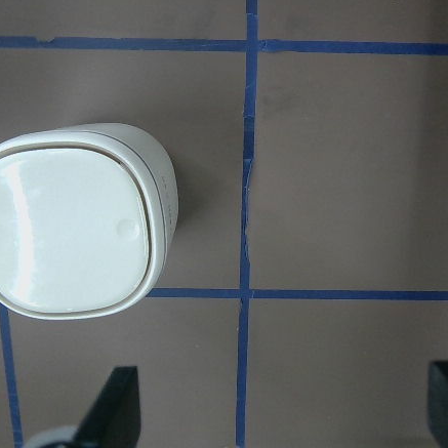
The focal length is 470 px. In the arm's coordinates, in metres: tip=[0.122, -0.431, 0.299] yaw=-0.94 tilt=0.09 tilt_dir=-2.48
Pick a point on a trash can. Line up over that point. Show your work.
Trash can: at (69, 228)
Spot straight below the gripper: (257, 203)
Gap right in the picture ≈ -0.130 m
Gap up in the picture ≈ 0.013 m, after correcting for the viewing angle (in raw pixels, the point is below the landing spot)
Picture right, in the arm's axes = (cos(yaw), sin(yaw)) = (cos(-0.94), sin(-0.94)) = (0.590, -0.808)
Picture up, in the arm's axes = (-sin(yaw), cos(yaw)) = (0.808, 0.590)
Move = gap right × picture right + gap up × picture up = -0.130 × (0.590, -0.808) + 0.013 × (0.808, 0.590) = (-0.066, 0.113) m
Goal = tip + move = (0.122, -0.431) + (-0.066, 0.113) = (0.056, -0.318) m
Length of the move = √((-0.066)² + 0.113²) = 0.131 m
Lined up before the move (within 0.02 m)? 0.131 ≥ 0.02, so no
